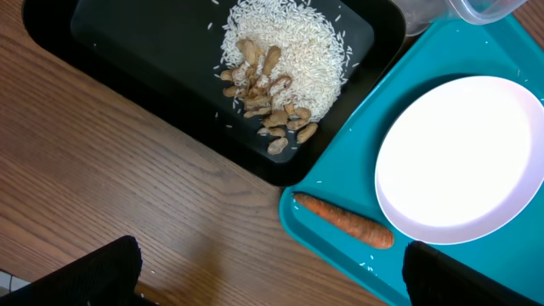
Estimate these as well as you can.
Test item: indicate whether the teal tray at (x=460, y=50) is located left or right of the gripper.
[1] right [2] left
[1]
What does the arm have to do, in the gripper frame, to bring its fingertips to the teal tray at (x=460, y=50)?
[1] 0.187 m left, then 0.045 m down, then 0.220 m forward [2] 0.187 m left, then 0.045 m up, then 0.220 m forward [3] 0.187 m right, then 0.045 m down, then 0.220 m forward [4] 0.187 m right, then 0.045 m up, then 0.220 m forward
[4]
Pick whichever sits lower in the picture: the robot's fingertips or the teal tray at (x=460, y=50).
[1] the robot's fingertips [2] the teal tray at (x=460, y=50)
[1]
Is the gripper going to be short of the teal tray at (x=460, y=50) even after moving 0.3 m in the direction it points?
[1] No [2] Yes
[1]
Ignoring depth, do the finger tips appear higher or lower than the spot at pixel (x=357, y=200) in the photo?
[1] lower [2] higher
[1]
